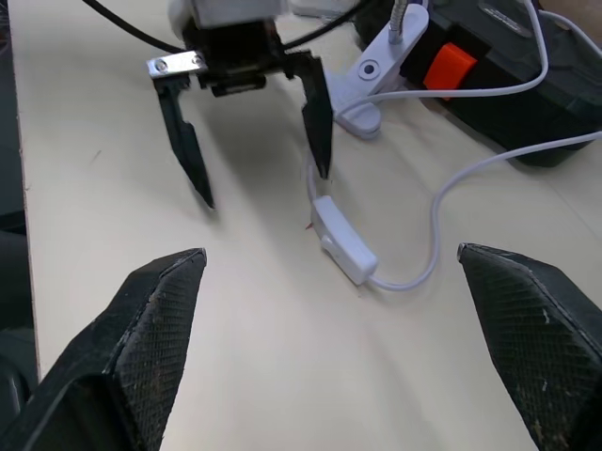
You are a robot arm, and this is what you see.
depth to the switch at (343, 250) (inches) = 9
the spot at pixel (285, 163) distance from lens (inches) = 11
the spot at pixel (562, 342) to the switch at (343, 250) dist (inches) = 7
depth order the spot at pixel (512, 96) vs the spot at pixel (472, 247) - farther = spot at pixel (512, 96)
the spot at pixel (185, 229) camera range (inches) = 9
